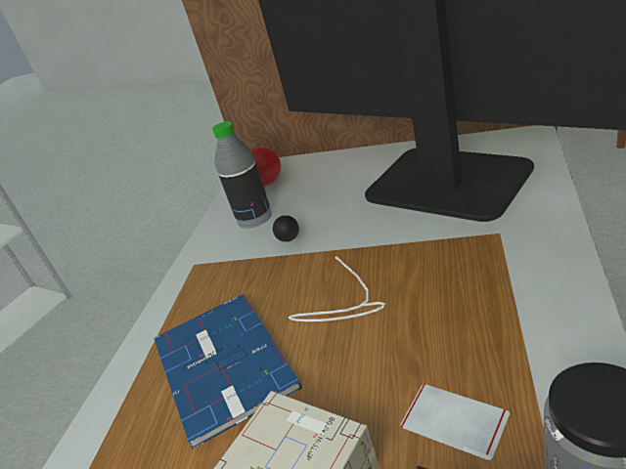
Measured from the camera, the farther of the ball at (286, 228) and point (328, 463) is the ball at (286, 228).
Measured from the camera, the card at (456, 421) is 498 millimetres away.
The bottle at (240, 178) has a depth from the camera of 821 millimetres.
